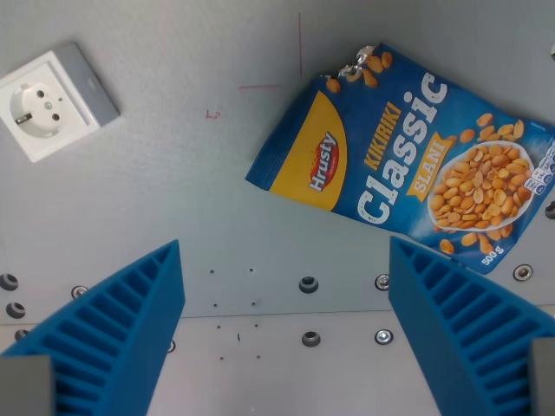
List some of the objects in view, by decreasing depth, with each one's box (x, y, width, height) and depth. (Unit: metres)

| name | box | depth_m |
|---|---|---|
| blue peanut bag | [246, 44, 309, 230] | 0.399 |
| white power socket | [0, 43, 119, 119] | 0.385 |

